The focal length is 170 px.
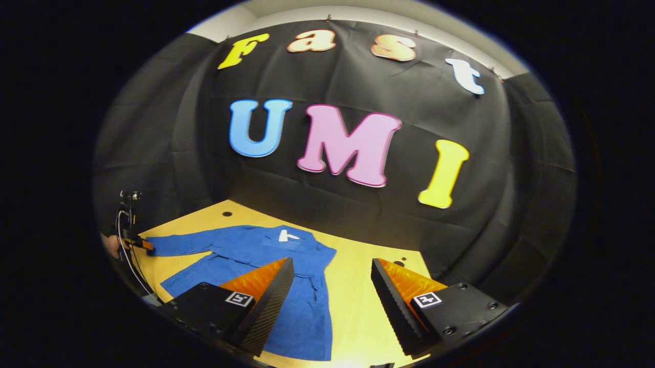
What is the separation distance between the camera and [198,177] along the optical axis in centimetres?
77.4

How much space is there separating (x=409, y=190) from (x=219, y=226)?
0.830m

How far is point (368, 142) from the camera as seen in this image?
1.904 ft

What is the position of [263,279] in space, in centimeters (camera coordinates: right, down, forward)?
(-5.0, 8.0, 10.0)

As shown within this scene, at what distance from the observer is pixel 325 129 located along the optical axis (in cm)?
59.9

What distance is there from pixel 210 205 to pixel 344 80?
1125mm

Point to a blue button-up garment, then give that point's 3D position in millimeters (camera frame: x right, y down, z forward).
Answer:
(302, 296), at (-74, 343, 354)

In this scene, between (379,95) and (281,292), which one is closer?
(281,292)

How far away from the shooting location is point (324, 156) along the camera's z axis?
25.16 inches

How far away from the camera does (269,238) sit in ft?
2.010

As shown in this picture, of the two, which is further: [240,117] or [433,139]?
[240,117]

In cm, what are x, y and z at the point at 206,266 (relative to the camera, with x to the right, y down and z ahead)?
(-37.7, 27.4, 34.0)

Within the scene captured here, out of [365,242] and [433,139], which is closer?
[433,139]

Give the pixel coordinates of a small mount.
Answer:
(125, 214)

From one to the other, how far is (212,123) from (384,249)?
3.949 ft

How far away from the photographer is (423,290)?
7.4 cm

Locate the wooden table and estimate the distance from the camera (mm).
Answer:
(358, 306), 348 mm

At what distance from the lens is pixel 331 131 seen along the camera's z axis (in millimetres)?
597

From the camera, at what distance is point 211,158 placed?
0.776 metres

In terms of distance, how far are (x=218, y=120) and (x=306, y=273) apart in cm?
94.1
